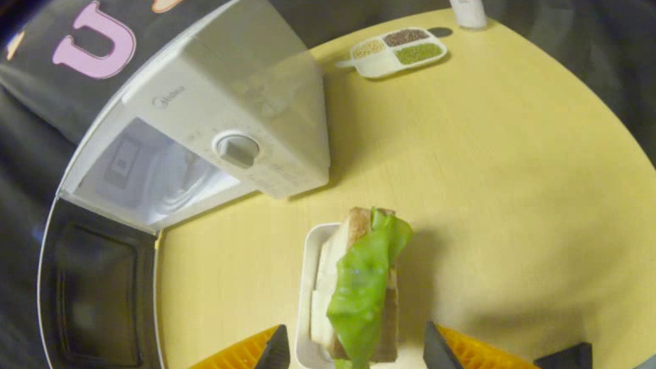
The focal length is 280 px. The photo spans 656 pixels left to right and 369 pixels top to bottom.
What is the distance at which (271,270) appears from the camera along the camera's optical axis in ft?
1.052

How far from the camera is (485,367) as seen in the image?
7.2 cm

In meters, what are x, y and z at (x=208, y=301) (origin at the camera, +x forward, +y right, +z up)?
(0.349, -0.188, -0.193)

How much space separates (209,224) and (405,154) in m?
0.334

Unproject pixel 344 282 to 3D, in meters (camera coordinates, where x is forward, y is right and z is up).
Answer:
(0.137, 0.009, -0.060)

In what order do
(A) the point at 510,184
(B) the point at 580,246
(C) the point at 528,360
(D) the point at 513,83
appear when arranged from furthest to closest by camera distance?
(D) the point at 513,83 > (A) the point at 510,184 > (B) the point at 580,246 > (C) the point at 528,360

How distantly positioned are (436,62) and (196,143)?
0.370 metres

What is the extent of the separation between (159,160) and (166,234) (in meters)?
0.192

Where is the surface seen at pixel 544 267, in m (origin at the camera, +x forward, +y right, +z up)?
(0.180, 0.199, -0.079)

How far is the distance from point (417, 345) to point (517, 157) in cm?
24.8

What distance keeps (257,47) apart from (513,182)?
31.2 cm

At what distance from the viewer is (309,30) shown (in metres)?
0.538

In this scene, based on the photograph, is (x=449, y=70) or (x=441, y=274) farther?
(x=449, y=70)

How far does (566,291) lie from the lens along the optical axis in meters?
0.156

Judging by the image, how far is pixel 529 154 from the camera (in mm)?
241

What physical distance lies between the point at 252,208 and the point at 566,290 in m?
0.411

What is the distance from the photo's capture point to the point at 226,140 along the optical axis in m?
0.232

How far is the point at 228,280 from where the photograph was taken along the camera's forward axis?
0.349 meters

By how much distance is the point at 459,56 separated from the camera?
0.359 m

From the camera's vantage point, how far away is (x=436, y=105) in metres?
0.332

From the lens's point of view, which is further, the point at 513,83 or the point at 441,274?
the point at 513,83

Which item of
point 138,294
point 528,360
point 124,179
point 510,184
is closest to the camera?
point 528,360

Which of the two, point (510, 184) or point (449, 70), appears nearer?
point (510, 184)
